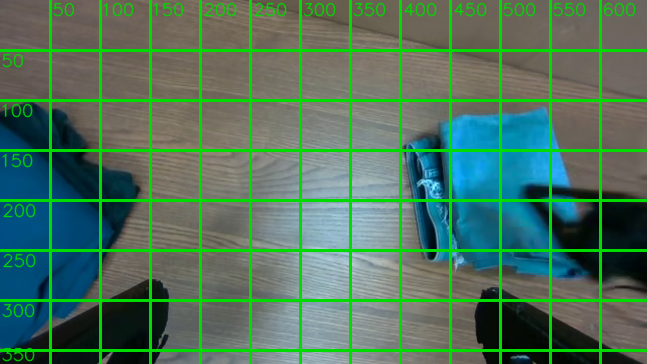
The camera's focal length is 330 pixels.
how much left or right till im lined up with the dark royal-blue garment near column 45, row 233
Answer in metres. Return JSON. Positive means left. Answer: {"left_m": 0.289}
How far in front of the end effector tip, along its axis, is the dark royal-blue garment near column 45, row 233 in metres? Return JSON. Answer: {"estimate_m": 0.208}
